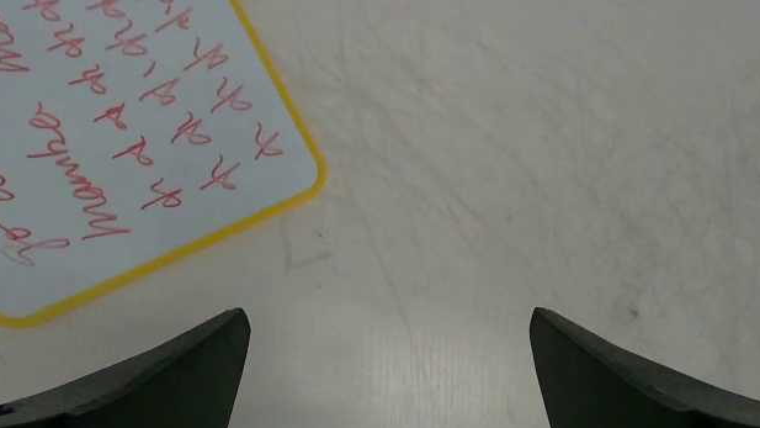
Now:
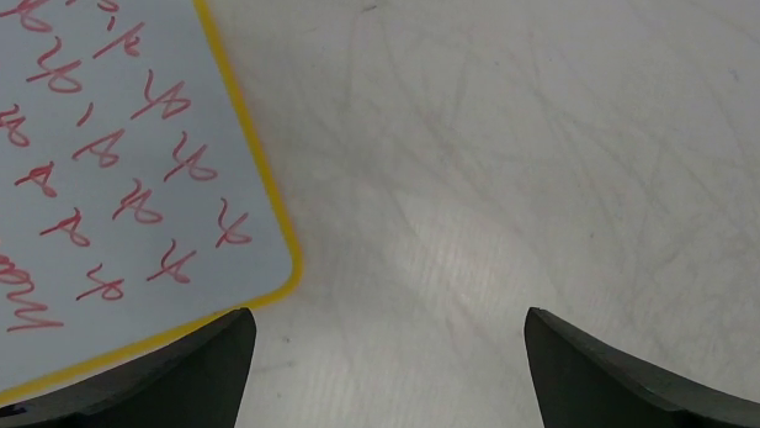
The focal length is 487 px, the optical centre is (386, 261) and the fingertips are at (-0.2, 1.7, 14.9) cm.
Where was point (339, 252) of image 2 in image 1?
[353, 160]
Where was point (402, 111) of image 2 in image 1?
[383, 59]
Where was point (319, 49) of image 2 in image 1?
[317, 22]
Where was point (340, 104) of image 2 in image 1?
[337, 56]
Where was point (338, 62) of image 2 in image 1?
[331, 29]
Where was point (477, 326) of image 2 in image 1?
[475, 212]
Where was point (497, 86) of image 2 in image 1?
[448, 40]
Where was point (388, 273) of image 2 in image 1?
[394, 174]
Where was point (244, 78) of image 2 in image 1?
[266, 41]
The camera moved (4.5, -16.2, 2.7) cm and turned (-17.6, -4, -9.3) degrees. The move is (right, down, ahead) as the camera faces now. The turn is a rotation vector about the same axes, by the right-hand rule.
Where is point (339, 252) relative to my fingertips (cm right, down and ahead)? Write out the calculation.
Match in image 1: (353, 160)
Lens distortion: small
Corrected for the turn = (353, 160) rotated by (17.6, 4, 9.3) degrees = (417, -13)
Parallax in y = -13 - 252 = -265 px
Pixels from centre = -13 - 261 = -274 px
Depth = (focal length × move down - pixels from centre × move ahead) / parallax = (487 × (-16.2) - (-274) × 2.7) / (-265) = (-7889.4 - (-739.8)) / (-265) = -7149.6 / (-265) = 27.0 cm
Right of the camera = (x - centre x) × depth / focal length = (339 - 386) × 27.0 / 487 = -2.6 cm
Down from the camera = (y - centre y) × depth / focal length = (252 - 261) × 27.0 / 487 = -0.5 cm
Offset = (right, down, depth) - fingertips = (-2.6, -0.5, 27.0) - (-0.2, 1.7, 14.9) = (-2.4, -2.2, 12.1) cm
Would closing now pinch that exact spot? no
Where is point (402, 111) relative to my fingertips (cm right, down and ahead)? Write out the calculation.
Match in image 1: (383, 59)
Lens distortion: small
Corrected for the turn = (383, 59) rotated by (17.6, 4, 9.3) degrees = (474, -145)
Parallax in y = -145 - 111 = -256 px
Pixels from centre = -145 - 261 = -406 px
Depth = (focal length × move down - pixels from centre × move ahead) / parallax = (487 × (-16.2) - (-406) × 2.7) / (-256) = (-7889.4 - (-1096.2)) / (-256) = -6793.2 / (-256) = 26.5 cm
Right of the camera = (x - centre x) × depth / focal length = (402 - 386) × 26.5 / 487 = 0.9 cm
Down from the camera = (y - centre y) × depth / focal length = (111 - 261) × 26.5 / 487 = -8.2 cm
Offset = (right, down, depth) - fingertips = (0.9, -8.2, 26.5) - (-0.2, 1.7, 14.9) = (1.1, -9.9, 11.6) cm
Would closing now pinch that exact spot? no
